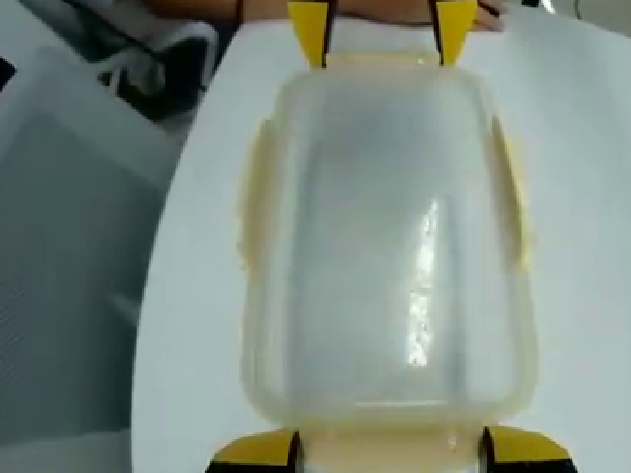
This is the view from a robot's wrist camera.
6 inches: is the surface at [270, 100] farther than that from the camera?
yes
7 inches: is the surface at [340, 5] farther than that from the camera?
yes
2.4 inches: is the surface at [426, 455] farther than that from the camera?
yes
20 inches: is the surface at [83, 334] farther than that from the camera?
no
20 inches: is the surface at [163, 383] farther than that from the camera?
no
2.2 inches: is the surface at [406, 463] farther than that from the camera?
yes
